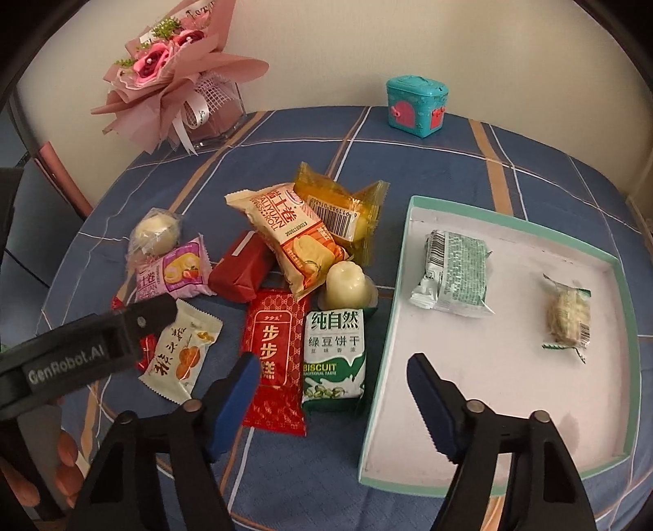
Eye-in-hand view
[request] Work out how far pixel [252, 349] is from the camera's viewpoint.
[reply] 179 mm
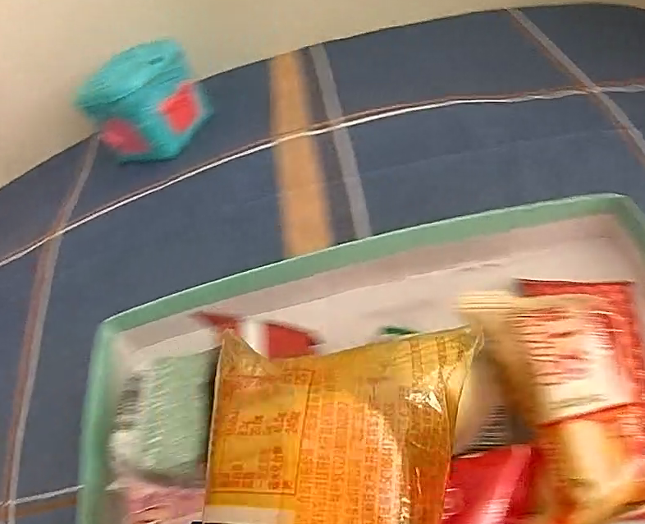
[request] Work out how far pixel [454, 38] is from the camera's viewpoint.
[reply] 416 mm
